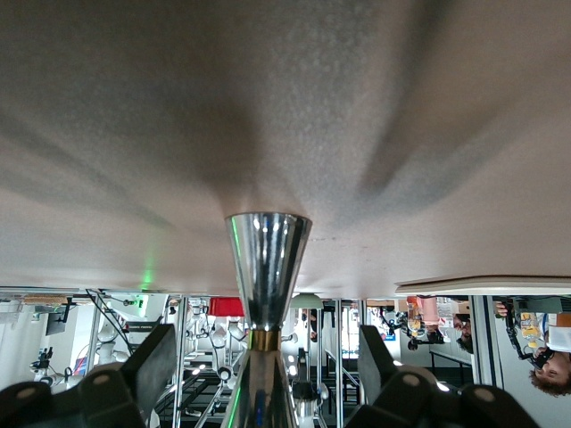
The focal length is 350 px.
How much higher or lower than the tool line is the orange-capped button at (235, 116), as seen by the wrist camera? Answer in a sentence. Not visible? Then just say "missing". missing
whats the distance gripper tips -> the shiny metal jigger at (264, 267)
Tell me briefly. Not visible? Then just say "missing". Around 4.4 centimeters, I'd say.
